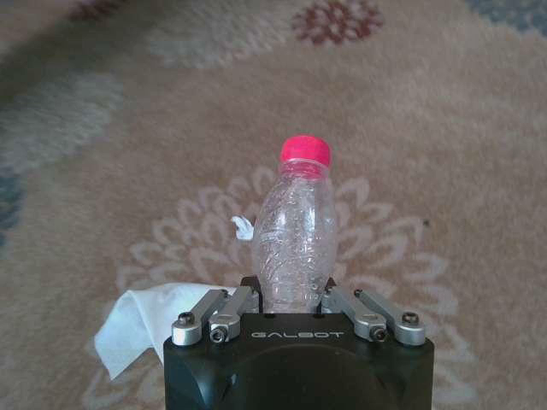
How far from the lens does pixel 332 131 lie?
564 millimetres

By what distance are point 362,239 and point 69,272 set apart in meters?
0.42

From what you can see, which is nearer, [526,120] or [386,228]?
[386,228]

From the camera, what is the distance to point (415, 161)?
49.6cm

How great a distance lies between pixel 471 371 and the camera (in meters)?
0.33

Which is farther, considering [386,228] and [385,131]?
[385,131]

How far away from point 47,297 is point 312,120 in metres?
0.49

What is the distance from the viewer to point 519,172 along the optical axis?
454 millimetres

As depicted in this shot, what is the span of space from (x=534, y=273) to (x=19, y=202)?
78.8 centimetres

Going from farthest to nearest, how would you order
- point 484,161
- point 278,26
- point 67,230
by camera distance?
point 278,26, point 67,230, point 484,161

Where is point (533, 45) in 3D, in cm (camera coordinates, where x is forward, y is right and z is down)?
(60.0, 47.8, -29.2)

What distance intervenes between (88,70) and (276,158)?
61.5 centimetres

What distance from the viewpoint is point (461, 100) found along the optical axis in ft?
1.81

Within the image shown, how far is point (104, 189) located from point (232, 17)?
1.908 feet

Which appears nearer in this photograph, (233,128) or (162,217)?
(162,217)

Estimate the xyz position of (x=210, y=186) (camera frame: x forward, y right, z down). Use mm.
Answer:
(539, -94, -33)

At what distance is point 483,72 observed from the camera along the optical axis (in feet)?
1.92

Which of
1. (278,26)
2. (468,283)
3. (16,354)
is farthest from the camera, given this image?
(278,26)

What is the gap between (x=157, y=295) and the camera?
411 millimetres

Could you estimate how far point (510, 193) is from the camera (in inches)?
17.27

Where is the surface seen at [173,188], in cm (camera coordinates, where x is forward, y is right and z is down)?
(55.0, -15.6, -3.1)

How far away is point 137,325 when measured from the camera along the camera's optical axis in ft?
1.32

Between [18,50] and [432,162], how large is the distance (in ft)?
3.86
